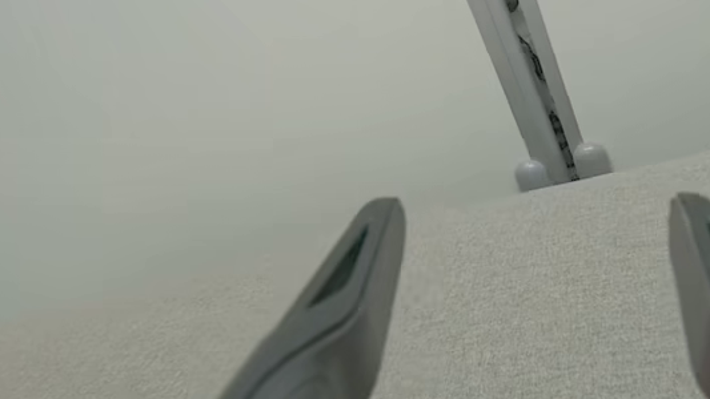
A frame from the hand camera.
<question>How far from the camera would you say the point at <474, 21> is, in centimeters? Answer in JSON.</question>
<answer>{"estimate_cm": 67.0}</answer>
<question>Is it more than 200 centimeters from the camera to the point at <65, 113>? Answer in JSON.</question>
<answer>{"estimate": false}</answer>
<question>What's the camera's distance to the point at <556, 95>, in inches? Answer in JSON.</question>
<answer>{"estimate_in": 27.5}</answer>
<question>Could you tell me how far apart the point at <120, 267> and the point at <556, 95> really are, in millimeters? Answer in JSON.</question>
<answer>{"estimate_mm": 661}</answer>
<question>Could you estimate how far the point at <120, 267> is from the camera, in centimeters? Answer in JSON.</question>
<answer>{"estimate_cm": 103.0}</answer>
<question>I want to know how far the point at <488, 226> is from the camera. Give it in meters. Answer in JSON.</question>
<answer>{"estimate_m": 0.444}</answer>
